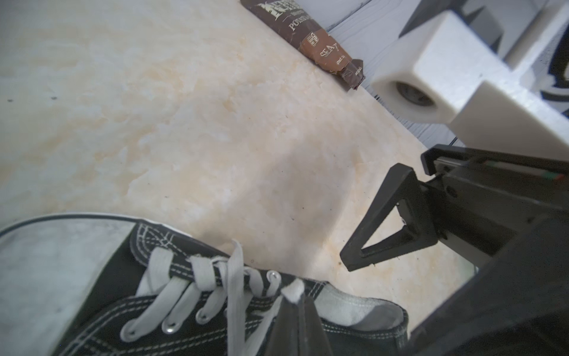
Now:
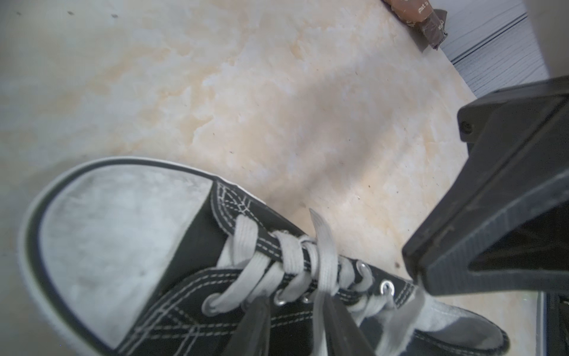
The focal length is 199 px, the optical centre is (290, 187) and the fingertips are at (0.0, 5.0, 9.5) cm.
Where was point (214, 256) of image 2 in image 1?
[133, 286]
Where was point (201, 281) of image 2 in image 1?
[119, 309]
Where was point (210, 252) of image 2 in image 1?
[129, 284]
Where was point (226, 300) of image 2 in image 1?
[142, 323]
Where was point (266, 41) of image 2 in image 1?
[200, 101]
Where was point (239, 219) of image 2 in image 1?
[154, 251]
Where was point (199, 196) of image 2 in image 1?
[118, 237]
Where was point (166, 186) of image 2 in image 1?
[87, 233]
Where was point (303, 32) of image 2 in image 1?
[235, 90]
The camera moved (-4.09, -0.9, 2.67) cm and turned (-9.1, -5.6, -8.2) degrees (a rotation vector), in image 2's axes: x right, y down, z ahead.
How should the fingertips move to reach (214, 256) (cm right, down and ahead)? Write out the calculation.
Match in image 1: (133, 286)
Lens distortion: small
Corrected for the turn = (133, 286) rotated by (9.1, 5.6, 8.2) degrees = (161, 225)
Shift in x = 161 - 214 = -53 px
Pixels from centre = 161 - 290 = -129 px
Depth = (focal length * move right - pixels from centre * move ahead) / shift = (199 * (-4.09) - (-129) * 2.67) / (-53) = (-813.91 - (-344.43)) / (-53) = -469.48 / (-53) = 8.9 cm
Right of the camera ~ -3.4 cm
Down from the camera ~ 2.9 cm
Offset = (right, down, depth) - fingertips = (-3.4, 2.9, 8.9) - (0.0, 5.0, 9.5) = (-3.4, -2.1, -0.6) cm
Would the fingertips close on that exact spot? no
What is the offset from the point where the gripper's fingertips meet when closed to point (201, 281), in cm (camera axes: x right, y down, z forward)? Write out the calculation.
Match in image 1: (119, 309)
Lens distortion: small
Corrected for the turn = (119, 309) rotated by (9.1, 5.6, 8.2) degrees = (149, 242)
Shift in x = 149 - 201 = -52 px
Pixels from centre = 149 - 290 = -141 px
Depth = (focal length * move right - pixels from centre * move ahead) / shift = (199 * (-4.09) - (-141) * 2.67) / (-52) = (-813.91 - (-376.47)) / (-52) = -437.44 / (-52) = 8.4 cm
Right of the camera ~ -3.8 cm
Down from the camera ~ 3.7 cm
Offset = (right, down, depth) - fingertips = (-3.8, 3.7, 8.4) - (0.0, 5.0, 9.5) = (-3.8, -1.3, -1.1) cm
Would the fingertips close on that exact spot? maybe
